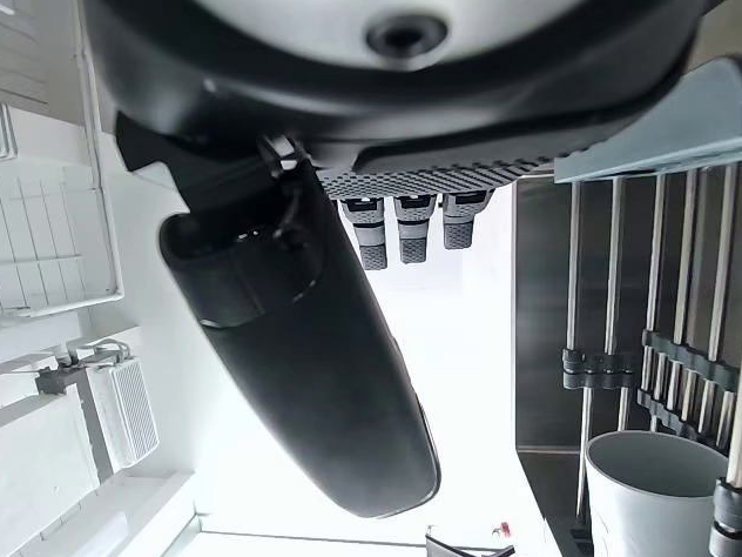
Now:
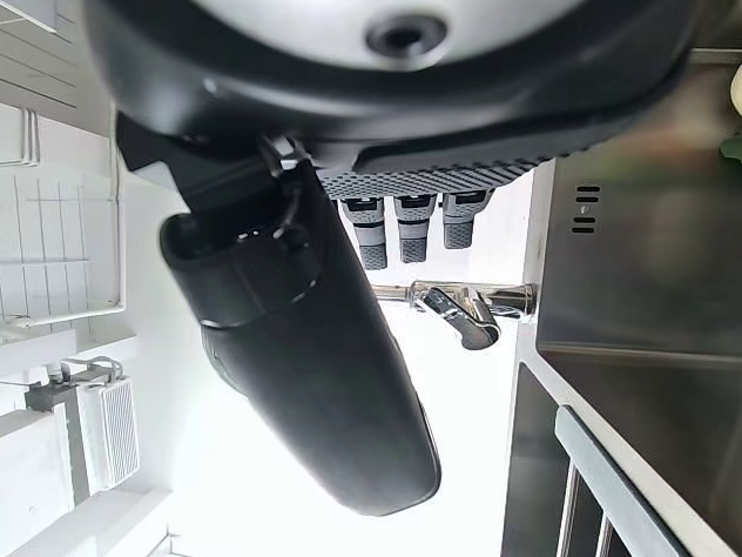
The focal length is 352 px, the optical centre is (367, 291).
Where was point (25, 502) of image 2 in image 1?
[49, 481]
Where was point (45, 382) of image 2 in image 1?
[54, 367]
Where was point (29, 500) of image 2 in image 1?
[54, 479]
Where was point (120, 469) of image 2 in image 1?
[140, 446]
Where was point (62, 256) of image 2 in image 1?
[54, 254]
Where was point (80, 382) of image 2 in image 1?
[89, 363]
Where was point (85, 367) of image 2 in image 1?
[91, 351]
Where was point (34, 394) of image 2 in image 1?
[45, 378]
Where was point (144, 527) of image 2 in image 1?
[172, 507]
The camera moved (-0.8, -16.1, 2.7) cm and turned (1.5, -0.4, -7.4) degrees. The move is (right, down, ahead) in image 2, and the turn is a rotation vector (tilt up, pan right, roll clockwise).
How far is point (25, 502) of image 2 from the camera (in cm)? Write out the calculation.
In image 1: (49, 481)
Lens distortion: too large to triangulate
Depth ≈ 108.5 cm
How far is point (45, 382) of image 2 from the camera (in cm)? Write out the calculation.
In image 1: (54, 367)
Lens distortion: small
Corrected for the turn = (54, 367) rotated by (-1.5, 0.4, 7.4) degrees = (49, 335)
Disparity in y = 335 - 382 = -47 px
Pixels from centre = 335 - 291 = 44 px
Depth = (focal length * move down - pixels from centre * move ahead) / disparity = (352 * (-16.1) - 44 * 2.7) / (-47) = (-5667.2 - 118.8) / (-47) = -5786 / (-47) = 123.1 cm
